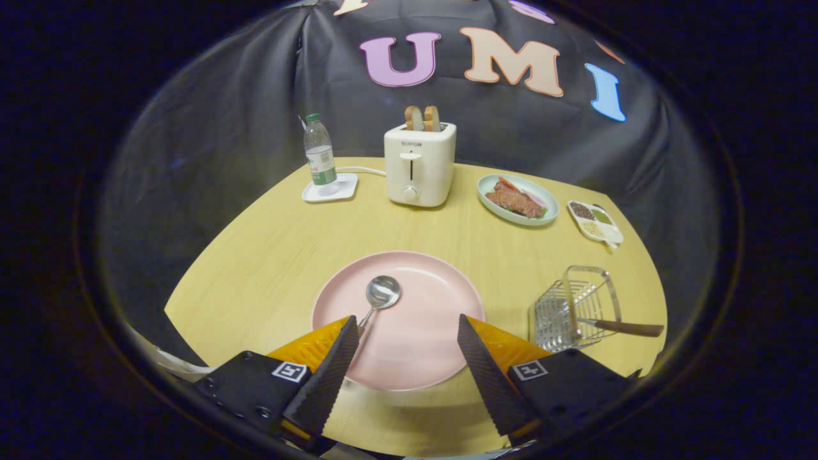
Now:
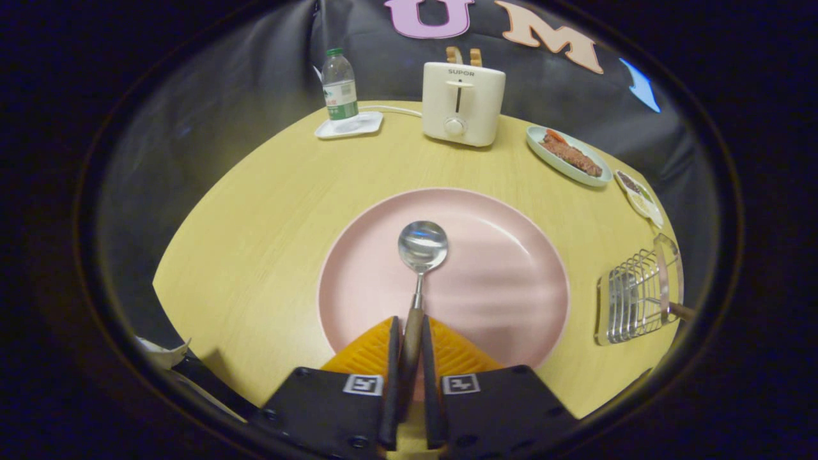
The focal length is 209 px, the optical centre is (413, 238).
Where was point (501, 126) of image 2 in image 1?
[456, 181]
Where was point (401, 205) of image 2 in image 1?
[368, 263]
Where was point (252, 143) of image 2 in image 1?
[246, 193]
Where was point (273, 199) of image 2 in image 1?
[273, 255]
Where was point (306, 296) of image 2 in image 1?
[304, 327]
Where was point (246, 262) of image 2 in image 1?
[257, 303]
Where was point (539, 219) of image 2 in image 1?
[475, 265]
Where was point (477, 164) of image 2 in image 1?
[429, 223]
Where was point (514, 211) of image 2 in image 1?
[446, 264]
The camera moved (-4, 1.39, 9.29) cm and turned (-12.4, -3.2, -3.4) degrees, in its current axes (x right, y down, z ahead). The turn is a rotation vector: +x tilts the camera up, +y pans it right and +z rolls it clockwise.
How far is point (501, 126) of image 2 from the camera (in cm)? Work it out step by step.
Same point in image 1: (456, 181)
Lens distortion: too large to triangulate
Depth ≈ 39.8 cm
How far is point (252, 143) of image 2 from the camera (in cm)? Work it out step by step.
Same point in image 1: (246, 193)
Lens distortion: too large to triangulate
Depth ≈ 51.8 cm
